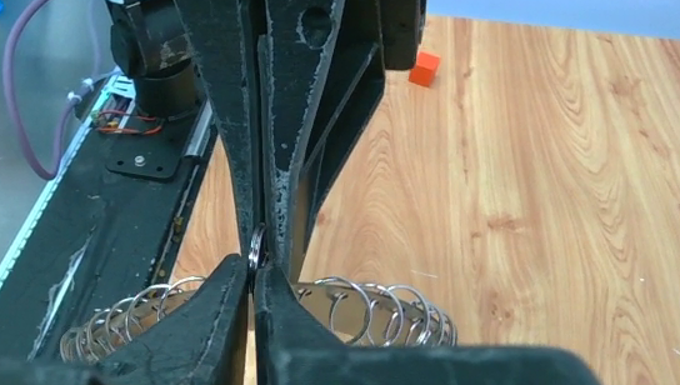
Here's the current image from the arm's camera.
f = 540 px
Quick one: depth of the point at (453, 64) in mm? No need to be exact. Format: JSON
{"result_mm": 649}
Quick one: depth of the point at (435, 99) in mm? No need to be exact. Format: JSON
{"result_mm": 611}
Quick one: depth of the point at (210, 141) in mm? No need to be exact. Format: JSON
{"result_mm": 547}
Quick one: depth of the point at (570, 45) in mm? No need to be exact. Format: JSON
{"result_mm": 693}
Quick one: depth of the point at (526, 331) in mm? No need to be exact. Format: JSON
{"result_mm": 446}
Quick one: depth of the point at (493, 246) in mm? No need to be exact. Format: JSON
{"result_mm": 494}
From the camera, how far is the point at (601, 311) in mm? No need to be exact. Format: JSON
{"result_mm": 465}
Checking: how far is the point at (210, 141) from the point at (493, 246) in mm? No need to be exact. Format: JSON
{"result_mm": 292}
